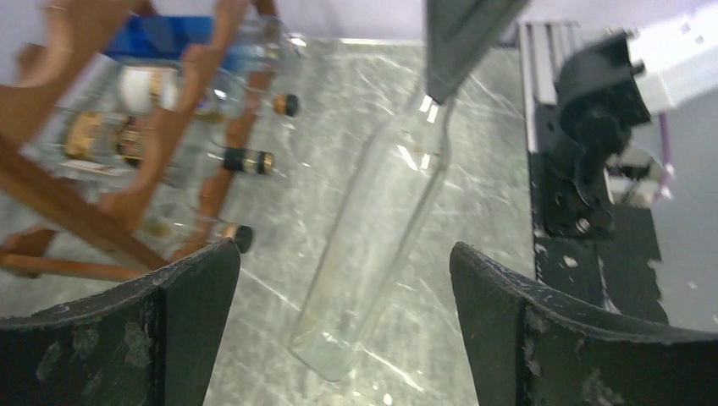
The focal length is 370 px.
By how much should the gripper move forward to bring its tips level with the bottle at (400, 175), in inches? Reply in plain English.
To be level with the bottle at (400, 175), the gripper must still advance 3.3 inches.
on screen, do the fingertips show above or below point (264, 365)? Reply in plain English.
In the frame, the fingertips are above point (264, 365).
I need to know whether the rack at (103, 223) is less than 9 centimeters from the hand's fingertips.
no
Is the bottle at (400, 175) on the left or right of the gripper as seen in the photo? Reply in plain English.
With respect to the fingers, the bottle at (400, 175) is located on the right.
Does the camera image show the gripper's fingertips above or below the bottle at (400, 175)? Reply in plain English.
The gripper's fingertips appear below the bottle at (400, 175) in the camera image.
